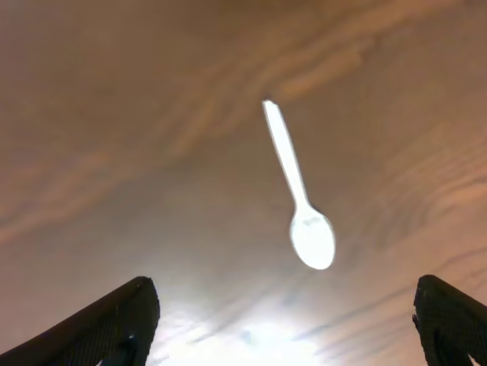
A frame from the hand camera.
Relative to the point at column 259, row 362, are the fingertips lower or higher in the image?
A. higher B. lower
A. higher
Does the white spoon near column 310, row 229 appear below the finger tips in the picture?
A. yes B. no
B. no
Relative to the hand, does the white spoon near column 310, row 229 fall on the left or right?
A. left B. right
B. right
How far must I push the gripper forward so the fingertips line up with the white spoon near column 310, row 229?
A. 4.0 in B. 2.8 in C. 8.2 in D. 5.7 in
C. 8.2 in
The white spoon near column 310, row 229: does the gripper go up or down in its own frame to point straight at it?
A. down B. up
A. down
